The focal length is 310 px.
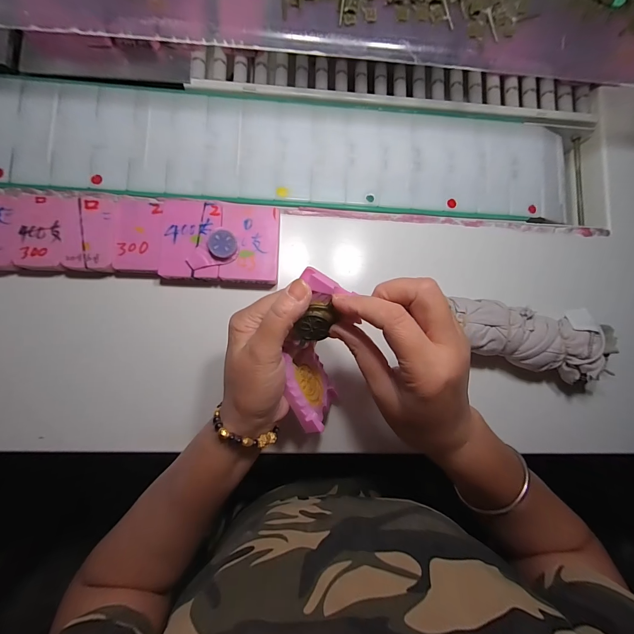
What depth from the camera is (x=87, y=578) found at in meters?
0.26

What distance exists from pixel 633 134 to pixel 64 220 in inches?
26.53

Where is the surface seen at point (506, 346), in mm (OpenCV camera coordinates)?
(184, 28, 305)

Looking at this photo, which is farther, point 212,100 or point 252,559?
point 212,100

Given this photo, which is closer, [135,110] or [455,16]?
[455,16]

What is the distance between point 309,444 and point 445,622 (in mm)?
169

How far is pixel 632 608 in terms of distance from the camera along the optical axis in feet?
0.73

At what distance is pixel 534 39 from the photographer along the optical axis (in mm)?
274

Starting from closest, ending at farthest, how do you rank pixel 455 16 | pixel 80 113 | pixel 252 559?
pixel 252 559 → pixel 455 16 → pixel 80 113

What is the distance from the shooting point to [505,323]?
29.9 cm

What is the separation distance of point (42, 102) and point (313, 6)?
11.60 inches

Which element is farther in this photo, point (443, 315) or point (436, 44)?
point (436, 44)

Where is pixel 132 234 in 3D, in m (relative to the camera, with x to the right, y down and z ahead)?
(-0.184, -0.082, 0.312)

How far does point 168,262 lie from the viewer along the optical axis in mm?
312

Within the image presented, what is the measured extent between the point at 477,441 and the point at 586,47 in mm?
360

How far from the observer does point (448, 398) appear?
0.19 metres

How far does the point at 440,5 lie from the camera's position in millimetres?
262

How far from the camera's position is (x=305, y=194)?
342 millimetres

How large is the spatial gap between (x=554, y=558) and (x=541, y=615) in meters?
0.09

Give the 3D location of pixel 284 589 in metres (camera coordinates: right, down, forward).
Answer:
(-0.021, 0.183, 0.210)

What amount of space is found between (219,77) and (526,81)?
371mm

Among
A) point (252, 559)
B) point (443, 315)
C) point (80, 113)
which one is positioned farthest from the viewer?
point (80, 113)

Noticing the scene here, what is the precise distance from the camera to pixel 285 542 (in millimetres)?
238
